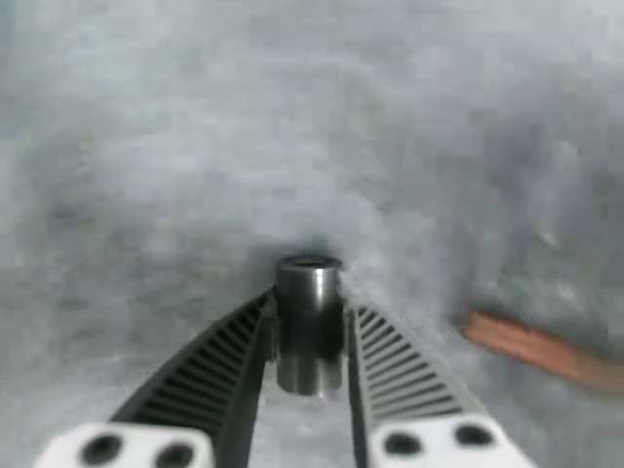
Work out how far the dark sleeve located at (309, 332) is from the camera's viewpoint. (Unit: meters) 0.11 metres
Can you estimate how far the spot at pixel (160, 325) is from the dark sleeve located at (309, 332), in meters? 0.05 metres
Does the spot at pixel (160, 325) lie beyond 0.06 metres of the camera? yes
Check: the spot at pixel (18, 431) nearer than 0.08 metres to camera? no
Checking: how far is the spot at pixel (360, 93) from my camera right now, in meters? 0.11 metres
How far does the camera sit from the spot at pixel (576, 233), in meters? 0.11 metres
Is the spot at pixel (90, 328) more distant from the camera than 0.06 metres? yes
